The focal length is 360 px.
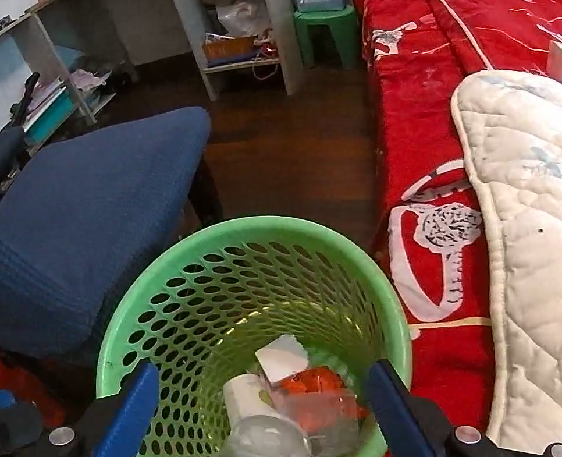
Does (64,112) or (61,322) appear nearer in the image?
(61,322)

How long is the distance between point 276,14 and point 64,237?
1179 millimetres

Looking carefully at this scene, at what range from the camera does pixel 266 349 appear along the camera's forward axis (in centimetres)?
46.3

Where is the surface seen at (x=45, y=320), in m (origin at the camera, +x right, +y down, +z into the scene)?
(-0.226, 0.082, 0.282)

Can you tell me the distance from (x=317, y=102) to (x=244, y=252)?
3.682 ft

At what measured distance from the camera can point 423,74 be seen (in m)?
0.478

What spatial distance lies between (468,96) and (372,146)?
0.778 metres

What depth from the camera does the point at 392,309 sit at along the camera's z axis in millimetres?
246

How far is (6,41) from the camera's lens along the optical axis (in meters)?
1.223

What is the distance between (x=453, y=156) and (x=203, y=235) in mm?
260

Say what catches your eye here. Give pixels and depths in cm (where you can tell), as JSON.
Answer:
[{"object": "orange wrapper", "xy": [309, 383], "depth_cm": 40.4}, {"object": "blue chair", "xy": [29, 203], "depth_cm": 50.0}, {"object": "white paper cup", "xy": [245, 395], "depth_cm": 40.5}, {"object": "red cover", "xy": [466, 52], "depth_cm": 42.8}, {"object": "clear plastic cup", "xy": [320, 424]}, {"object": "green perforated waste basket", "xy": [204, 261], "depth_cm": 35.1}]

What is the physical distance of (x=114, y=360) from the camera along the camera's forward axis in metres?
0.292

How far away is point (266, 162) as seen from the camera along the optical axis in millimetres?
1159

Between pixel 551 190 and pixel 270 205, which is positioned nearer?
pixel 551 190

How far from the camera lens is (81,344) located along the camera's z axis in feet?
1.090

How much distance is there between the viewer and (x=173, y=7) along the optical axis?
1.623 meters

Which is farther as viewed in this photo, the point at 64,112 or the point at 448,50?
the point at 64,112

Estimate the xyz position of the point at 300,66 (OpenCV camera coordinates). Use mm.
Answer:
(93, -721, 1479)
